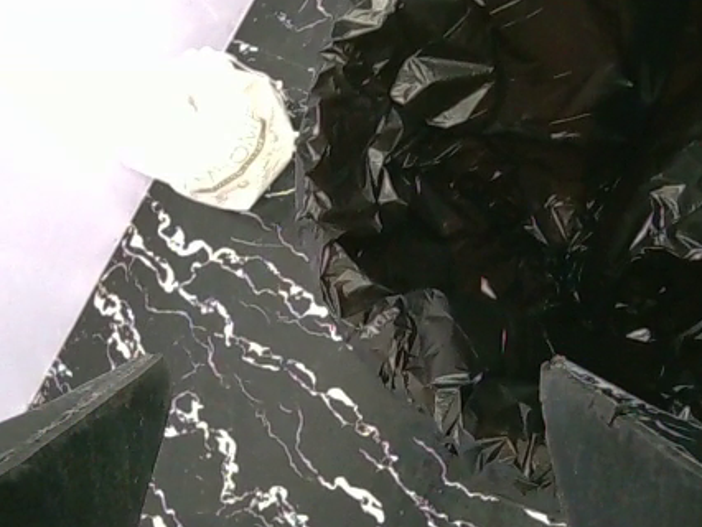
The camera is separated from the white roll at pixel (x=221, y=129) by 55.9 cm.
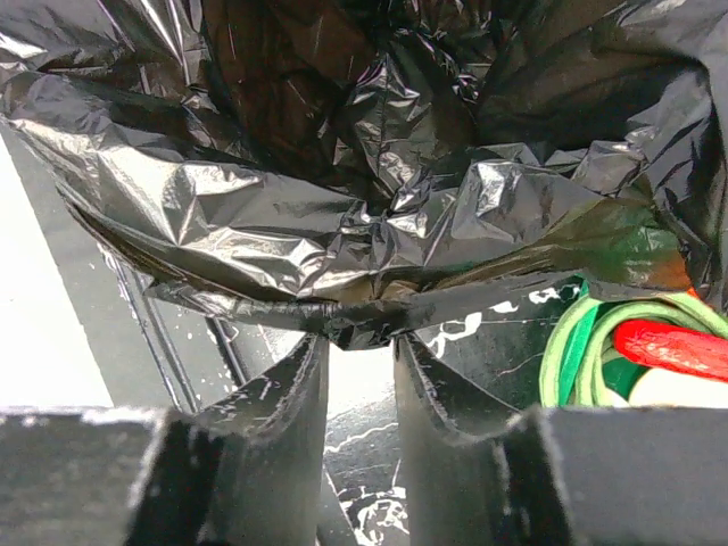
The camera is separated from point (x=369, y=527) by 38.3 cm.
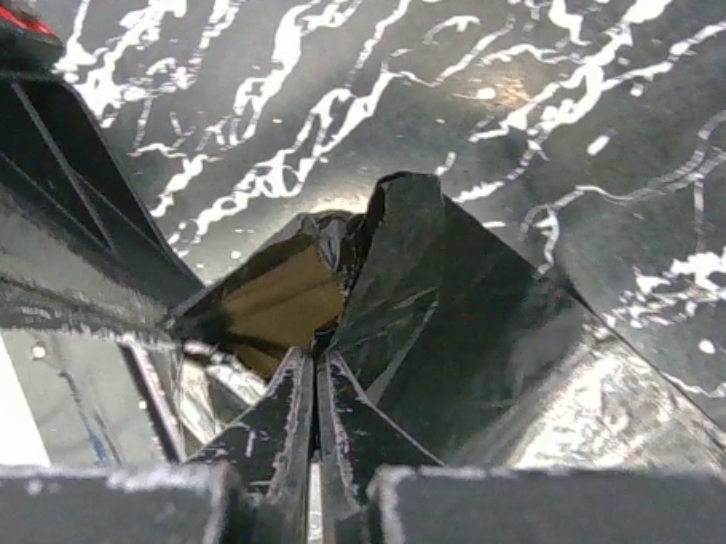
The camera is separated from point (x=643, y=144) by 28.9 cm.
